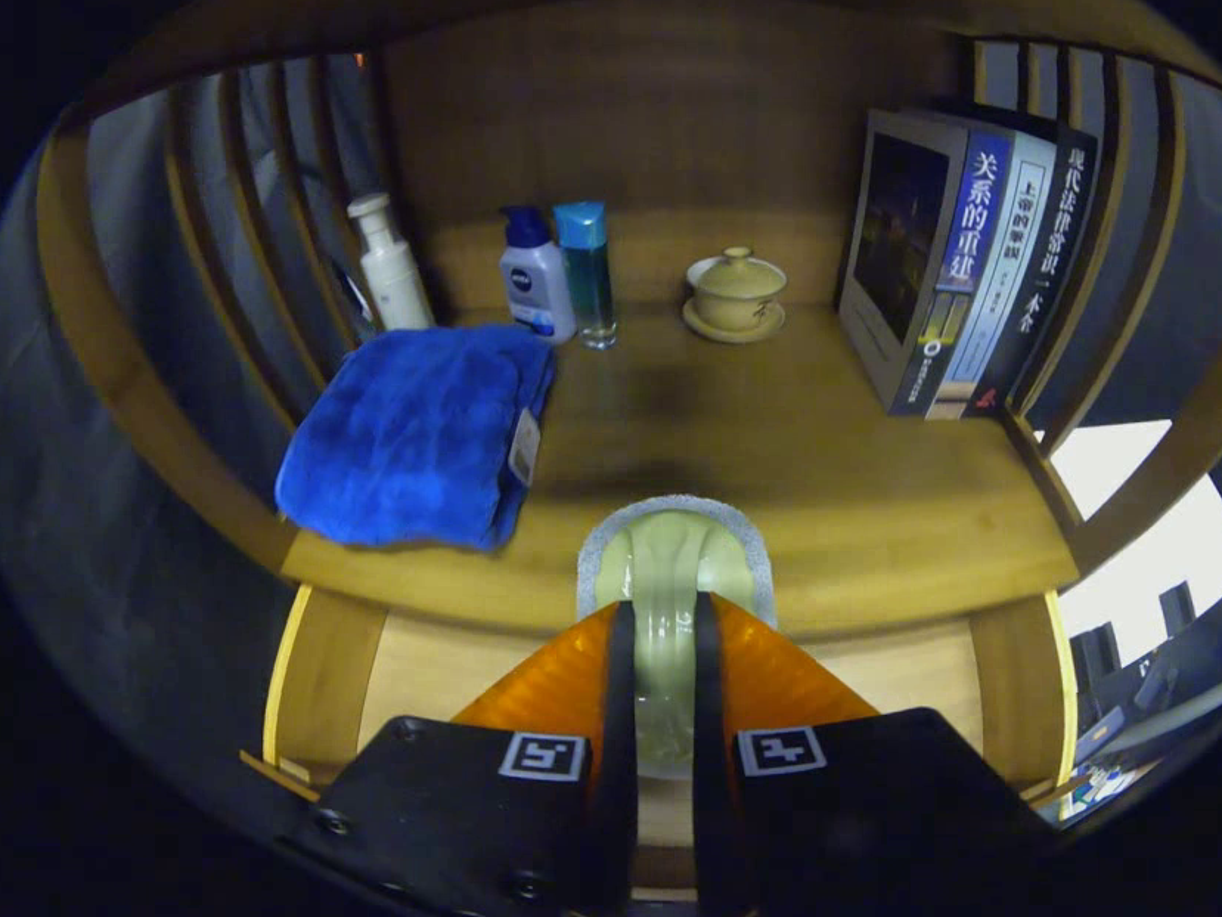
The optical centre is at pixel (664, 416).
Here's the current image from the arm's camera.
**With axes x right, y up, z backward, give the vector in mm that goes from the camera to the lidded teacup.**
[59, 110, -371]

